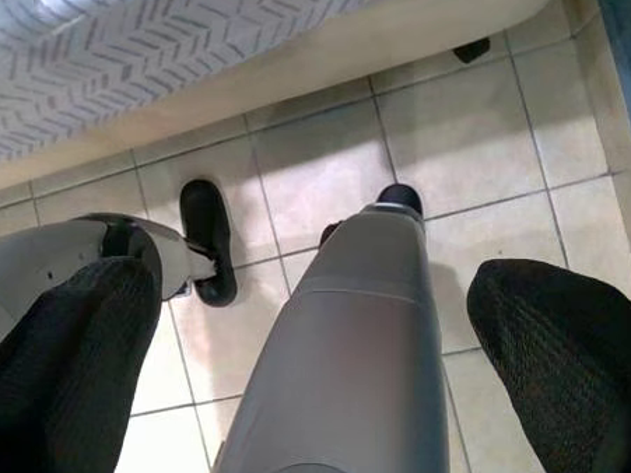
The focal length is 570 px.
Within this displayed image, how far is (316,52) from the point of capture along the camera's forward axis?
1.763 ft

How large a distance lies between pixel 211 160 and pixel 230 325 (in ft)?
0.746

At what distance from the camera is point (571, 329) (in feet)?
0.250

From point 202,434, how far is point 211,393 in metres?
0.063

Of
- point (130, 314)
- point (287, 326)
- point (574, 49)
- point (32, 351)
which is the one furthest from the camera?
point (574, 49)

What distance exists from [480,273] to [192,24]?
39.3cm

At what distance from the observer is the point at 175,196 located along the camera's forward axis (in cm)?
77.0

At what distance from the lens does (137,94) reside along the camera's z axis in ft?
1.713

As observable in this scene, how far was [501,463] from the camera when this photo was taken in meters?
0.734

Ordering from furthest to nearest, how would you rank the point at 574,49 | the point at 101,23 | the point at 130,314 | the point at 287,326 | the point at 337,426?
the point at 574,49 > the point at 101,23 > the point at 287,326 > the point at 337,426 > the point at 130,314

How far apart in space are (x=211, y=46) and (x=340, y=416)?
0.375m

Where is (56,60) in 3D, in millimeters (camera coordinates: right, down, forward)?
(-203, -138, 431)

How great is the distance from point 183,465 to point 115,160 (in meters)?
0.446

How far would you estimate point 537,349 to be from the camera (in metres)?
0.084

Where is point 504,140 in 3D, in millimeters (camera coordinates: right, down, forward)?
(232, -118, 714)

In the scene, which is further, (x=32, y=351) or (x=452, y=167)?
(x=452, y=167)

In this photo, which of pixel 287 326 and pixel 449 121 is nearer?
pixel 287 326

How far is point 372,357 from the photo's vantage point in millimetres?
209

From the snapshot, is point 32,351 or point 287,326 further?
point 287,326

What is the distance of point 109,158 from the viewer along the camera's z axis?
77.9cm

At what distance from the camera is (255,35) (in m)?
0.475

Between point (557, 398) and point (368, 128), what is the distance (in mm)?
669

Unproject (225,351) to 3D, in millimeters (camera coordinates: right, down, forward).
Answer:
(-125, 160, 779)
